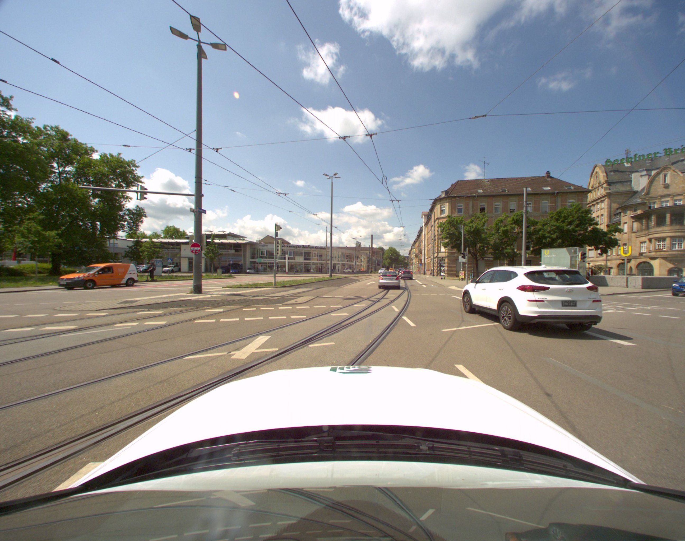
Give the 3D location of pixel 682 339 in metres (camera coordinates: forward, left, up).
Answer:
(5.48, -7.16, -1.48)

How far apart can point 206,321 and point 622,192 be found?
266 feet

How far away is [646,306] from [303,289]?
676 inches

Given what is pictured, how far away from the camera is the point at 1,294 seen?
15.0 meters

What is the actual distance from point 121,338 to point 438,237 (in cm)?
5136

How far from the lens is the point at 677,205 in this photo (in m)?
40.3

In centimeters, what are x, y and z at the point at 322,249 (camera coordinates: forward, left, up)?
(6841, 671, 508)

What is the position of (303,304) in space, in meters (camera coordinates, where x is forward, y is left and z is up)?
(10.59, 1.81, -1.44)

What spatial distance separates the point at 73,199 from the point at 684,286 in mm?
57563

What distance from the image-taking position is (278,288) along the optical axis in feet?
56.9

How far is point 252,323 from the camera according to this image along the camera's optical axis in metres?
7.00

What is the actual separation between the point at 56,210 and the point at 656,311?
184 ft

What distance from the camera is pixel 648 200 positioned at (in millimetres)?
46511

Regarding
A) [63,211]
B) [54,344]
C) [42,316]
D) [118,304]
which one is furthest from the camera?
[63,211]

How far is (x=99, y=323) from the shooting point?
679 cm

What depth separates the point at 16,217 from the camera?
26.4m

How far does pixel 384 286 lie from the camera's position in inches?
833

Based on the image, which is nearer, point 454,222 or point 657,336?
point 657,336

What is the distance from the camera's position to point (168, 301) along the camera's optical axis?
10.7 m

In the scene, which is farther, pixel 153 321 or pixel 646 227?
pixel 646 227

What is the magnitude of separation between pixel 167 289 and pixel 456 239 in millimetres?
41054

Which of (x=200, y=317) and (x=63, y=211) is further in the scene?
(x=63, y=211)

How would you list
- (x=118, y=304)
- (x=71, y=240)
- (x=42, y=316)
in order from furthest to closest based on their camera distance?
(x=71, y=240)
(x=118, y=304)
(x=42, y=316)
